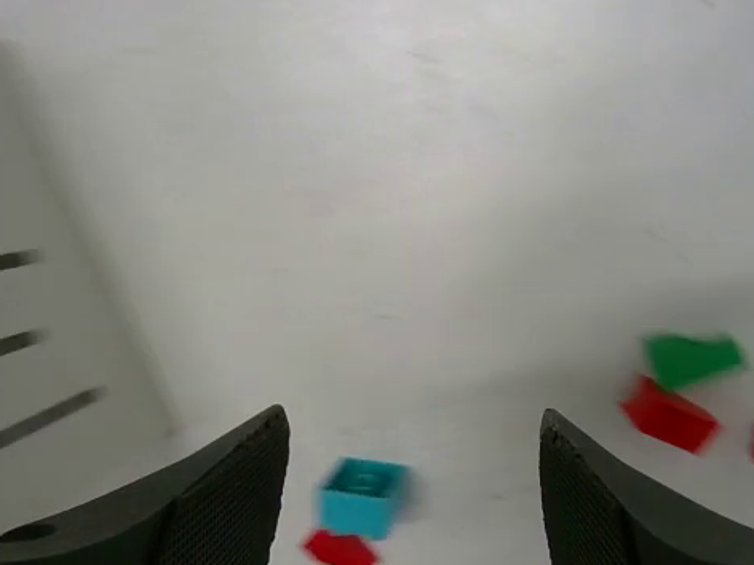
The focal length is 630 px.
If the photo were rotated 90 degrees counterclockwise, would the glossy plastic red brick at column 347, row 553 appear above or below the green lego at column 684, row 361? Below
As a shutter curtain closes across the frame starting from the right, which is hidden last, the red lego at column 663, row 415 or the glossy plastic red brick at column 347, row 553? The glossy plastic red brick
Cutting away the image from the bottom up, is the glossy plastic red brick at column 347, row 553 gone before the green lego at column 684, row 361? Yes
